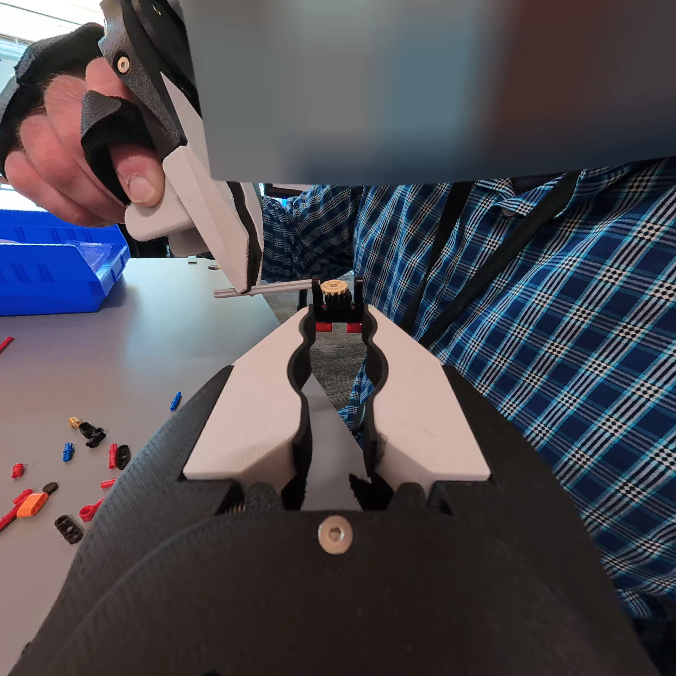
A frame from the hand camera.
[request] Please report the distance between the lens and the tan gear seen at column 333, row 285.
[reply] 0.139m
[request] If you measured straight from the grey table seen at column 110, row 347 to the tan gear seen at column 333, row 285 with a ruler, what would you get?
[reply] 0.367m
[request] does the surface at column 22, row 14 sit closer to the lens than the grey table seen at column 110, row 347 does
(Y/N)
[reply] N
